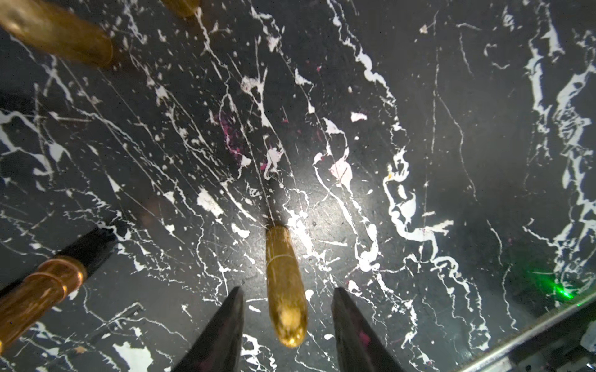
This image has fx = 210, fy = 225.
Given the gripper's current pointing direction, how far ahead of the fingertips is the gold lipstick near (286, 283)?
The gold lipstick near (286, 283): 0.006 meters.
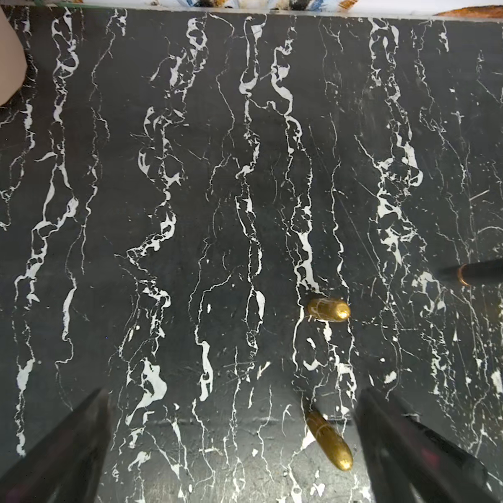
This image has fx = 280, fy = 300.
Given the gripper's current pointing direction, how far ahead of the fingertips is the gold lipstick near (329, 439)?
The gold lipstick near (329, 439): 0.074 meters.
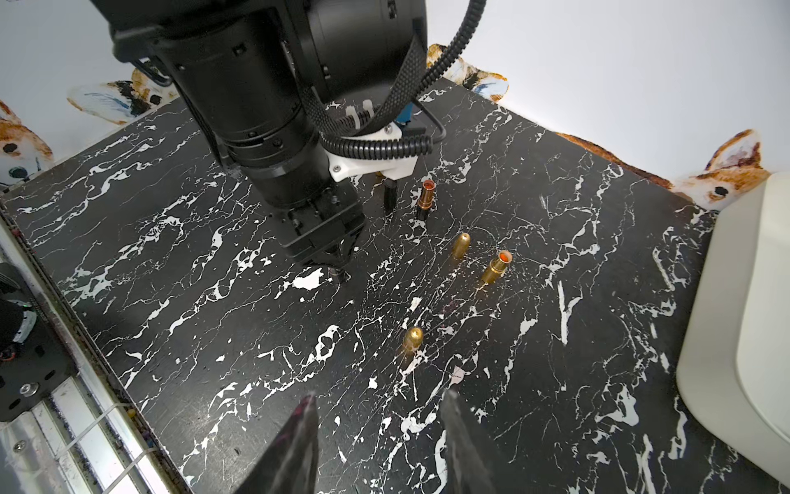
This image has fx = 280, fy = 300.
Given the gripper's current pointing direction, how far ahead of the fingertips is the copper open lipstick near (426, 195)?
The copper open lipstick near (426, 195): 0.303 meters.
